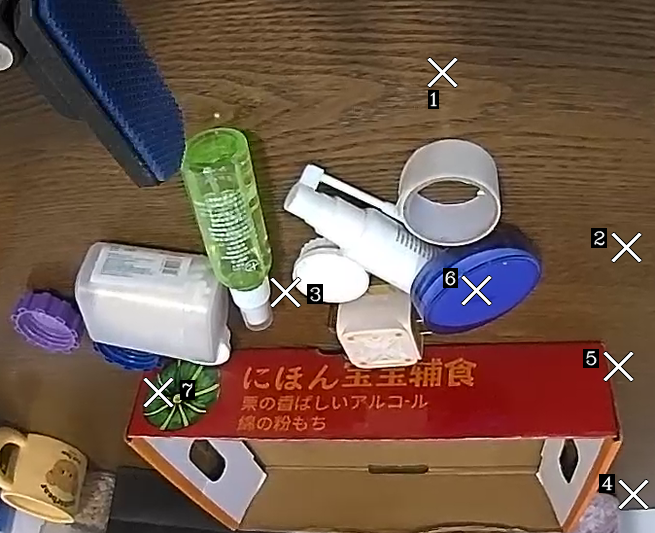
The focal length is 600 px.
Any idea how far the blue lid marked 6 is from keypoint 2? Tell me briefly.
Around 9cm, point to point.

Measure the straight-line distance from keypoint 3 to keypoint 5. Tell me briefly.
About 23cm, straight-line.

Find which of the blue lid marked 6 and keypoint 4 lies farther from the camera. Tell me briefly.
Farther: keypoint 4

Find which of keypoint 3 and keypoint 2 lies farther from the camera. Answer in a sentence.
Keypoint 3 sits farther back.

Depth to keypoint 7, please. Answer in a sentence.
The camera is 40cm from keypoint 7.

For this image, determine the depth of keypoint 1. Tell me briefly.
Roughly 23cm.

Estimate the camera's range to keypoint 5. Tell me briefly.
Maybe 38cm.

